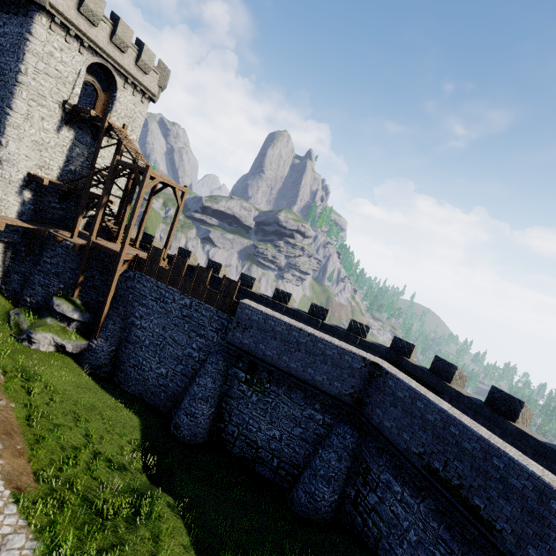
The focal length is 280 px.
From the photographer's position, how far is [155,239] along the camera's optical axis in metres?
24.1

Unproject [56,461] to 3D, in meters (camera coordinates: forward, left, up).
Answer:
(11.47, 9.02, -7.48)

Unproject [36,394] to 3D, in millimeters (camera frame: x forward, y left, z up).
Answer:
(14299, 12283, -5968)

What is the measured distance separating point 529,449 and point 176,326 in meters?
18.7

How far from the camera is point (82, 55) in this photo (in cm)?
2114

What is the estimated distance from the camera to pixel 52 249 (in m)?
20.5

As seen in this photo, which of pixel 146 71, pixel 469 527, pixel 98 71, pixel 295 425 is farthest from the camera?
pixel 146 71

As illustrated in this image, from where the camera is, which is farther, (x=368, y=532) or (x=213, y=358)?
(x=213, y=358)

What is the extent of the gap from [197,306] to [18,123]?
58.3ft

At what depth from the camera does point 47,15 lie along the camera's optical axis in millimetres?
18604

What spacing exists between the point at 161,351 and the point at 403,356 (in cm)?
1573

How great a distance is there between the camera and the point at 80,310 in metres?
19.4

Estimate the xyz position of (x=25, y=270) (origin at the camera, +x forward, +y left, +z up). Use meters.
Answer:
(20.77, 18.71, 0.53)

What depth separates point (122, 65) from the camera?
23415 millimetres

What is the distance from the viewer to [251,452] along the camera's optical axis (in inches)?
659

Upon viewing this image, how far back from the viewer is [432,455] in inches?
430

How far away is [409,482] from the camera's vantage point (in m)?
11.8

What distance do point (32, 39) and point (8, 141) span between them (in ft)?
22.3

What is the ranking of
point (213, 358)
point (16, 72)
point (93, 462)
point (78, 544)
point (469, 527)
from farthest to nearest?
point (16, 72)
point (213, 358)
point (93, 462)
point (469, 527)
point (78, 544)

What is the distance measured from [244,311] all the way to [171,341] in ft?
19.6

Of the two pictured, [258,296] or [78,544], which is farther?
[258,296]

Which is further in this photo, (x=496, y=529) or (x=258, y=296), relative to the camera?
(x=258, y=296)

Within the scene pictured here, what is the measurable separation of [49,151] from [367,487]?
99.4 feet
